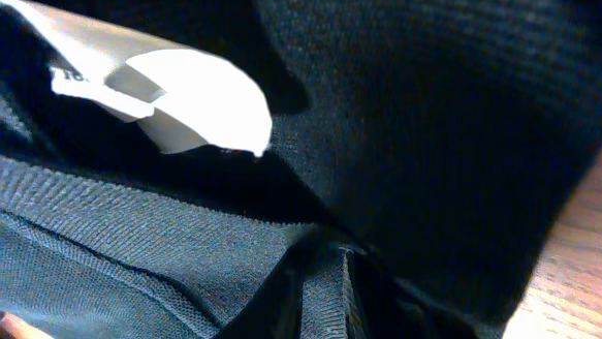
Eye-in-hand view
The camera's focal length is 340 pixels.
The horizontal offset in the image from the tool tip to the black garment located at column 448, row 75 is 2.4 centimeters to the right.
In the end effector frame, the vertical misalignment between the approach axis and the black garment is 5.7 centimeters up.
